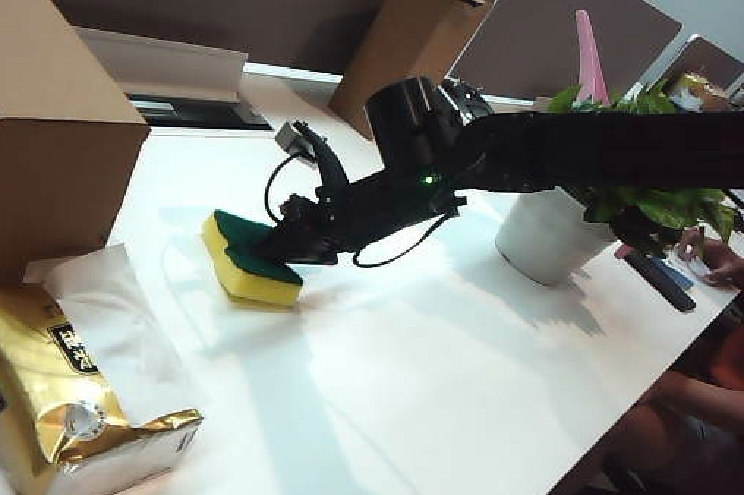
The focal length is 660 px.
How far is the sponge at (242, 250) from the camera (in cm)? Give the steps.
Actual size ~ 10.6 cm
Opposite edges: (218, 211), (274, 303)
Apparent size = sqrt((274 - 218)**2 + (303 - 211)**2) = 108 px
Depth = focal length * actual size / apparent size = 660 * 10.6 / 108 = 64.8 cm
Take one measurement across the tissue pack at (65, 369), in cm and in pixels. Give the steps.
Actual size ~ 14.2 cm
Opposite edges: (22, 284), (125, 488)
Apparent size = sqrt((125 - 22)**2 + (488 - 284)**2) = 229 px
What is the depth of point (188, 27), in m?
0.866
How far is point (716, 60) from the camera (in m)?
2.626
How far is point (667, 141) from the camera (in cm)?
43.9
